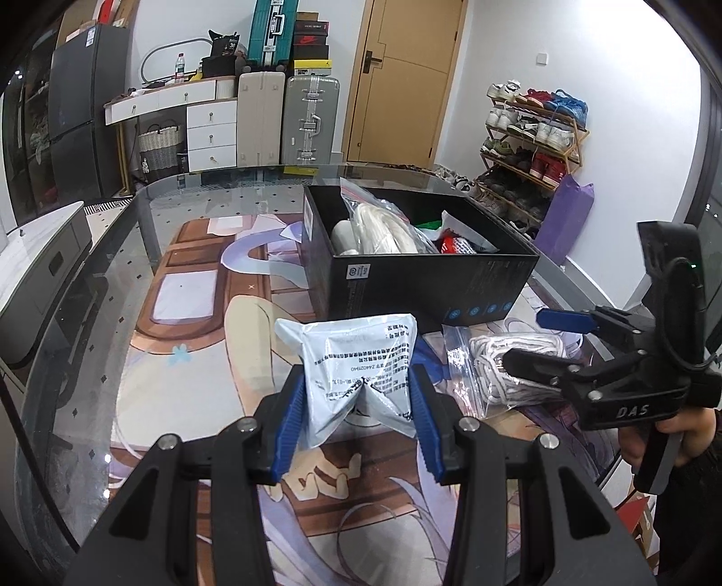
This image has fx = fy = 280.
depth to the surface at (219,130) - 137 cm
depth to the surface at (344,368) - 13 cm
depth to the surface at (210,162) - 150 cm
depth to the surface at (581,301) - 33 cm
depth to the surface at (531,461) - 6 cm
depth to the surface at (163,405) - 13 cm
real distance the surface at (210,162) to the surface at (286,155) - 53 cm
the surface at (163,405) to the surface at (531,461) dist - 19 cm
